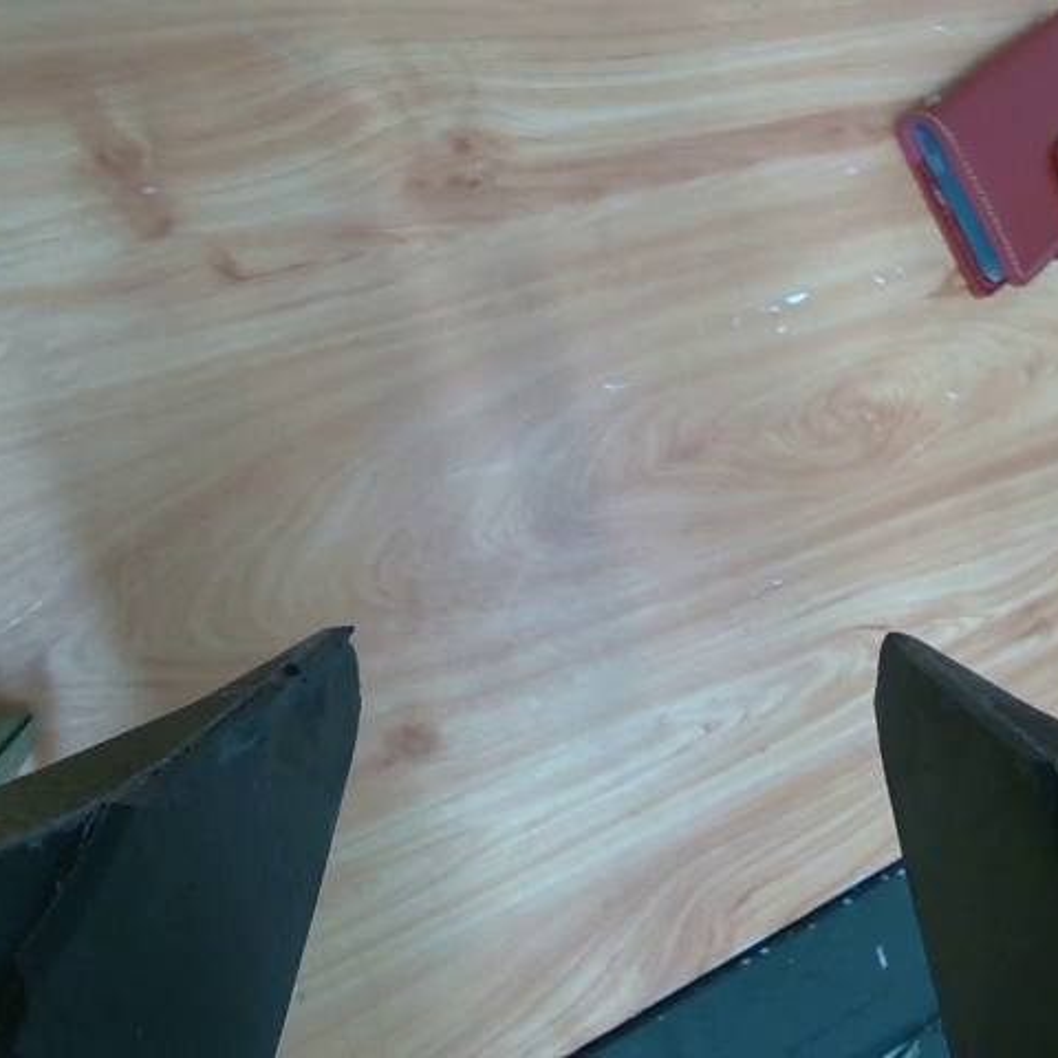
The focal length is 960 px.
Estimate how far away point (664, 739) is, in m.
0.315
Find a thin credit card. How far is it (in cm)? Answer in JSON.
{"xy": [973, 230], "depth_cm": 35.2}
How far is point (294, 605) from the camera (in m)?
0.264
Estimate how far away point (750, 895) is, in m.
0.330
